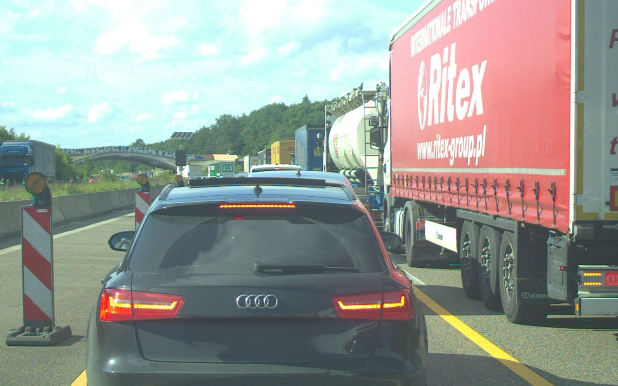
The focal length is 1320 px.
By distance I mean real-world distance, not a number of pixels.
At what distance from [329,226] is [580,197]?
4.36m

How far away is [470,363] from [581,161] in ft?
6.04

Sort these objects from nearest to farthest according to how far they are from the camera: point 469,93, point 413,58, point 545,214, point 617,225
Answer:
point 617,225 < point 545,214 < point 469,93 < point 413,58

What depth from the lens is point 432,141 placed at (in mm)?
19925

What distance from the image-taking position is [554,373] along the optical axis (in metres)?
10.2

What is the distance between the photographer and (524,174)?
12.8 meters

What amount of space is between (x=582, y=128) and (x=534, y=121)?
7.31 feet

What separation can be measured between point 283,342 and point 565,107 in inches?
208

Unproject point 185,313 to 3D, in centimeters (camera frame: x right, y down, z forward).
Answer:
(-61, 59, 649)

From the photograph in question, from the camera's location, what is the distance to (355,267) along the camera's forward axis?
6.74 m

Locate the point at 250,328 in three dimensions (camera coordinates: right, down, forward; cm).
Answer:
(-28, 65, 637)

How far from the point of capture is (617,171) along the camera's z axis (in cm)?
1029

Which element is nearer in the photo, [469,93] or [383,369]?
[383,369]

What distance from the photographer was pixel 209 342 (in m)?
6.21

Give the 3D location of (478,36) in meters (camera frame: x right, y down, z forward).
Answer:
(2.00, -1.84, 15.61)

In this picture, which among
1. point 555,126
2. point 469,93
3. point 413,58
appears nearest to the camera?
point 555,126

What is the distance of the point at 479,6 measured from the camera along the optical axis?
1550cm

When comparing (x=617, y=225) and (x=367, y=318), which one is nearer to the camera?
(x=367, y=318)

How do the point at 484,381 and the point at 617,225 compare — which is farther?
the point at 617,225

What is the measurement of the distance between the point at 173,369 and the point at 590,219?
4589mm

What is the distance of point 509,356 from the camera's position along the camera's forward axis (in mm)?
11109

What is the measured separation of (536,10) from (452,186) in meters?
5.14

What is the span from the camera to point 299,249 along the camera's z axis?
6.49 meters
